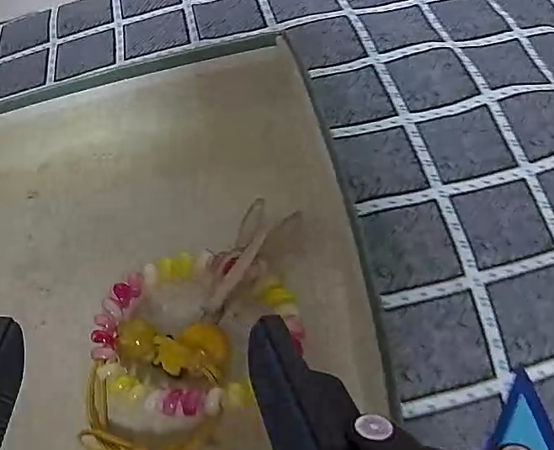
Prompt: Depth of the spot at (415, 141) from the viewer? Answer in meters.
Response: 0.215 meters

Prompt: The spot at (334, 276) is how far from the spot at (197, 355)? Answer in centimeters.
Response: 5.6 centimeters

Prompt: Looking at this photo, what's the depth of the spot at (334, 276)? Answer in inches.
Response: 7.3 inches

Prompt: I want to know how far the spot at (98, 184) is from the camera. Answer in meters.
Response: 0.216 meters

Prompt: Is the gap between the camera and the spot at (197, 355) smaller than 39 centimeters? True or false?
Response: true

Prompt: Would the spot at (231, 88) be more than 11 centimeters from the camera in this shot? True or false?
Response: true

